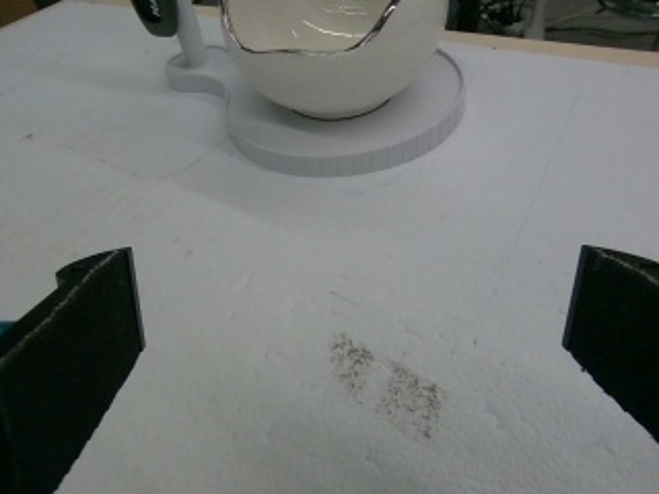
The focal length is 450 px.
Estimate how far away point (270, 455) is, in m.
0.165
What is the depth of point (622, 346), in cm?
7.7
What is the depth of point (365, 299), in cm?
20.8
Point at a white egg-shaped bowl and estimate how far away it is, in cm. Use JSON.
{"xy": [330, 56], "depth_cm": 23.1}
